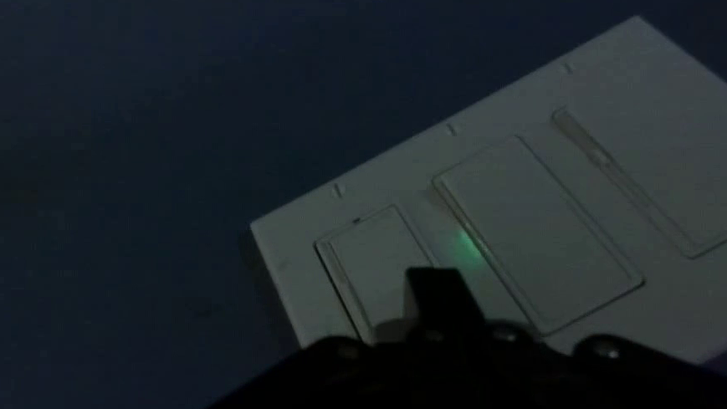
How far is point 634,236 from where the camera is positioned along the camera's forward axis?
185mm

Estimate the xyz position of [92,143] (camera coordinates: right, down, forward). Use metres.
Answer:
(-0.133, -0.030, 0.294)

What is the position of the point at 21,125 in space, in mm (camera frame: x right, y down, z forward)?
(-181, -42, 316)

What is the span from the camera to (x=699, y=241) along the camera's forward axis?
18.0cm

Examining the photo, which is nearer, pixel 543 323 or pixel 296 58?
pixel 543 323

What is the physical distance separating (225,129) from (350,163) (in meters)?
0.067

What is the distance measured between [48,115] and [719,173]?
0.299m

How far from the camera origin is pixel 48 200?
0.282 m

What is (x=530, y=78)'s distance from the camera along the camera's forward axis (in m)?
0.230

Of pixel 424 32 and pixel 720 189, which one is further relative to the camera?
pixel 424 32

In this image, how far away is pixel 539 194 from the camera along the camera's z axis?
0.202 m

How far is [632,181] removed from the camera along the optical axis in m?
0.195

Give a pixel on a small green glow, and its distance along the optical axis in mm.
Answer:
(470,245), 199 mm

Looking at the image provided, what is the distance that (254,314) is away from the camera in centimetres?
22.2

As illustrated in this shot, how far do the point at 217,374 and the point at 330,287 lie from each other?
53 mm

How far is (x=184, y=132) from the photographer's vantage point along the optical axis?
0.280m

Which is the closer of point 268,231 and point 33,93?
point 268,231

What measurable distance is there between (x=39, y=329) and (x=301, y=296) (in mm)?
122
